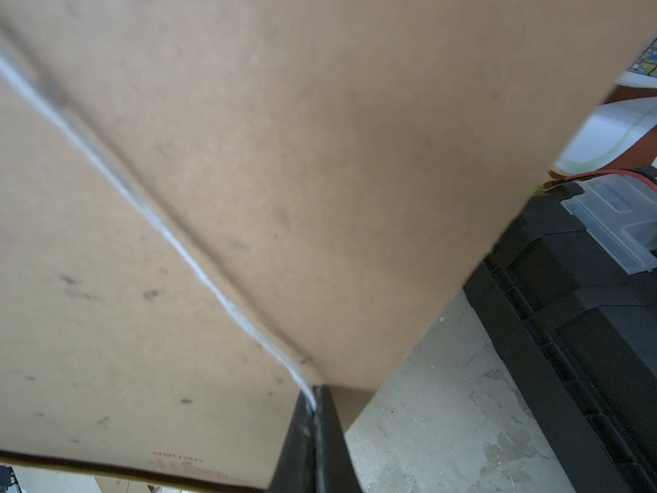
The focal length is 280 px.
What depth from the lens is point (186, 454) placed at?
0.135 metres

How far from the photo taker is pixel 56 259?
6.3 cm

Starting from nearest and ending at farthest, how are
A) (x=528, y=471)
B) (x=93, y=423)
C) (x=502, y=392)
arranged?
(x=93, y=423), (x=528, y=471), (x=502, y=392)

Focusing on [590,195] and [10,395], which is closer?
[10,395]

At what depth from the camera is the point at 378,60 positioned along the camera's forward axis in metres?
0.043

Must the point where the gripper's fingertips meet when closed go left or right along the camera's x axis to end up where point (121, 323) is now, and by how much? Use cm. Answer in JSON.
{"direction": "left", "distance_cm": 5.5}

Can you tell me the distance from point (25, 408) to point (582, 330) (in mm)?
385

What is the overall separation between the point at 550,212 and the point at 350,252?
0.313 meters

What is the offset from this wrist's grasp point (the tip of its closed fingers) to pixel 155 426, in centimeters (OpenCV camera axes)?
(-7.1, 2.4, 2.3)

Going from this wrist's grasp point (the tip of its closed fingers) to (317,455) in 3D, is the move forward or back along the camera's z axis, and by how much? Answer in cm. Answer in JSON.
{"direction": "back", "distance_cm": 2.8}

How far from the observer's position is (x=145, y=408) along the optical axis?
0.108 m

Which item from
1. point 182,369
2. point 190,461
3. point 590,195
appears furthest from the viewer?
point 590,195

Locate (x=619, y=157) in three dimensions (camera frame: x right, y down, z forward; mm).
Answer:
(397, -114, 404)

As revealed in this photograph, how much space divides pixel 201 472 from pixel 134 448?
0.123ft

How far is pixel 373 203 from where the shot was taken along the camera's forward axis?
5.5cm

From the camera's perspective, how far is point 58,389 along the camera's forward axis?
3.95 inches

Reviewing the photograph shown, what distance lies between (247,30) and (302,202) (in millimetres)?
27

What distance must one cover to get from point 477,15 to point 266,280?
0.060m

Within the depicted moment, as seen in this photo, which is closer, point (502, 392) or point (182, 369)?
point (182, 369)

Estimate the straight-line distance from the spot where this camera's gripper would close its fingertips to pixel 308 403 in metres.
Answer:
0.012

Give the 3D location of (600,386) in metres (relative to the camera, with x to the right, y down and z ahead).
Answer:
(0.235, 0.113, 0.255)

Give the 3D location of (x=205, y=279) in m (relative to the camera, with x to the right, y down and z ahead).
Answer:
(-0.031, 0.008, 0.066)

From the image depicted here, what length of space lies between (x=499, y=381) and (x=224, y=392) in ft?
1.276

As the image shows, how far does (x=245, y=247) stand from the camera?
0.200 feet

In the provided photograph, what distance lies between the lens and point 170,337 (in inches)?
3.15

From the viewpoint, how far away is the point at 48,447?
13.9cm
